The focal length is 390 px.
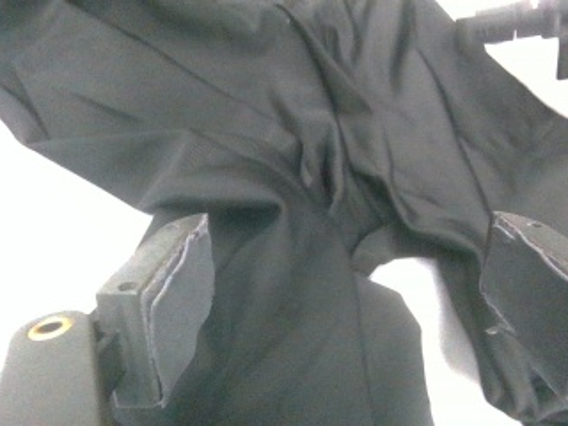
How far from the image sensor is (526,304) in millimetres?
78

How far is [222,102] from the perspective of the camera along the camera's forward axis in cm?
20.4

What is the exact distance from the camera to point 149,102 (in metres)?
0.193

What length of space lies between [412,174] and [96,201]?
0.510 ft

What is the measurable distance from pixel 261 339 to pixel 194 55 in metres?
0.156

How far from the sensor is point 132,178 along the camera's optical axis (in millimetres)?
170

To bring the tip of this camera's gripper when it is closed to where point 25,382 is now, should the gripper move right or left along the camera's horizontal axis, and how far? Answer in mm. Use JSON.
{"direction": "left", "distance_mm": 52}

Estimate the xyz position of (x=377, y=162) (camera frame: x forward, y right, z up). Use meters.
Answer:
(0.202, 0.050, 0.027)

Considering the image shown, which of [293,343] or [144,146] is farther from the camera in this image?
[144,146]

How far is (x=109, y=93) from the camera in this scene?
19.0 centimetres

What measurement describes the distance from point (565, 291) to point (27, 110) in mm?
205

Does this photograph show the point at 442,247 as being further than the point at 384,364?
Yes

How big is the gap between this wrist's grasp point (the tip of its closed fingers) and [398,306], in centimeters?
7.8

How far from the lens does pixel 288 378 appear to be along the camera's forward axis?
137mm

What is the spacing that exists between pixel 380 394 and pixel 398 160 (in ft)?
0.402

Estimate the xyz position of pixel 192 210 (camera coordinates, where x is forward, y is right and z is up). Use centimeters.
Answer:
(16.6, -3.8, 0.1)

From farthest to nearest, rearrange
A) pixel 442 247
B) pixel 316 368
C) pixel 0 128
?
pixel 442 247, pixel 0 128, pixel 316 368

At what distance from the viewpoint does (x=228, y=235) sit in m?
0.166

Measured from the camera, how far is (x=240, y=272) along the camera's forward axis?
160mm

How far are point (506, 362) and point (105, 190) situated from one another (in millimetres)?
190

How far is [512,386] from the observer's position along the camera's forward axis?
16.2 cm

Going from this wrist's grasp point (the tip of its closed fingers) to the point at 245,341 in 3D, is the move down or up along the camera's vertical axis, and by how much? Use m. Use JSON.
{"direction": "down", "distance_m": 0.039}

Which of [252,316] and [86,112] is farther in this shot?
[86,112]

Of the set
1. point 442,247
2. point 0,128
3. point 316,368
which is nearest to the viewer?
point 316,368

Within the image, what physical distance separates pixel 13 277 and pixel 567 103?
1.195 feet

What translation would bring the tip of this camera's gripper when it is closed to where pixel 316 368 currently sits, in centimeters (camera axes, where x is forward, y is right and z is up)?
(2.7, -0.6, -4.9)

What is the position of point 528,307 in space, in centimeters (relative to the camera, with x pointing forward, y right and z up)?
(7.7, 5.2, -2.0)
